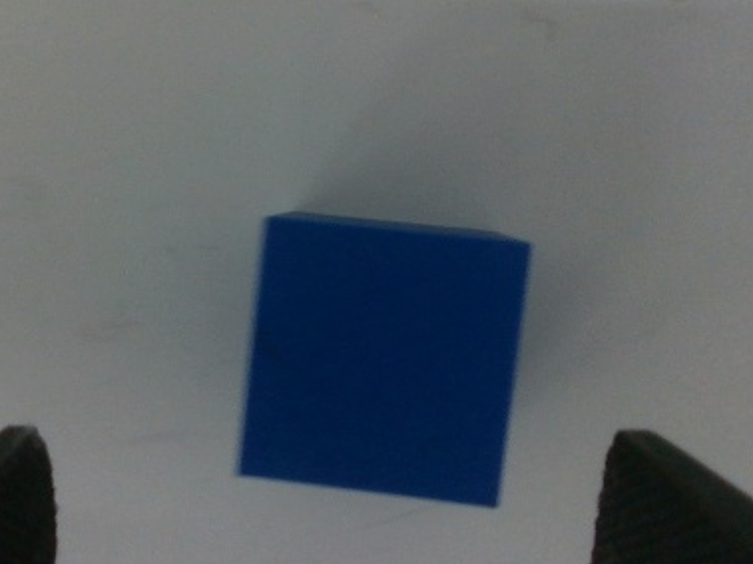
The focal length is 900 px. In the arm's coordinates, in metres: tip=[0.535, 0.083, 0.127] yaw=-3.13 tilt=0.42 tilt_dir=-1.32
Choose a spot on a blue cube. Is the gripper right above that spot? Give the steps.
Blue cube: at (385, 357)
Where the gripper would land: (333, 449)
Gap right in the picture ≈ 0.009 m
Gap up in the picture ≈ 0.017 m
Picture right, in the arm's axes = (cos(yaw), sin(yaw)) = (cos(-3.13), sin(-3.13)) = (-1.000, -0.012)
Picture up, in the arm's axes = (-sin(yaw), cos(yaw)) = (0.012, -1.000)
Move = gap right · picture right + gap up · picture up = 0.009 · (-1.000, -0.012) + 0.017 · (0.012, -1.000) = (-0.009, -0.017) m
New position = tip + move = (0.535, 0.083) + (-0.009, -0.017) = (0.526, 0.066) m
Length of the move = √((-0.009)² + (-0.017)²) = 0.019 m
Lined up (within 0.02 m)? 0.019 < 0.02, so yes
